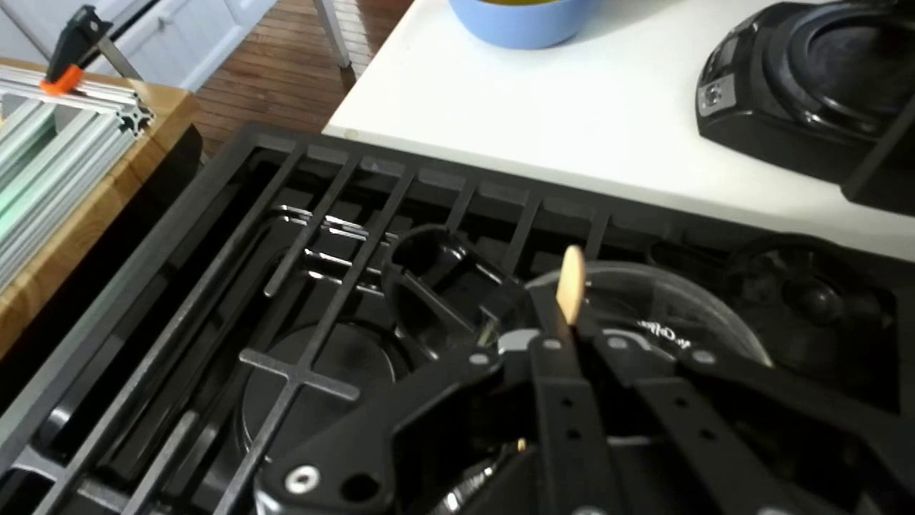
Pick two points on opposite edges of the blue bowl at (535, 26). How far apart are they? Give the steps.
True size ~ 11.8 cm
Edges: (463, 24), (583, 24)
Size in pixels = 583 - 463 = 120 px
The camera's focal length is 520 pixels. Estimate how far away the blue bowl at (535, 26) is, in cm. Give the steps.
Depth = focal length * true size / size in pixels = 520 * 11.8 / 120 = 51.1 cm
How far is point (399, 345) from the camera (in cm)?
38.8
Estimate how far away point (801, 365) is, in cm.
29.8
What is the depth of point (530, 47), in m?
0.517
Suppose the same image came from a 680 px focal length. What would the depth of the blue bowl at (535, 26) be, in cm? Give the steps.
Depth = focal length * true size / size in pixels = 680 * 11.8 / 120 = 66.9 cm
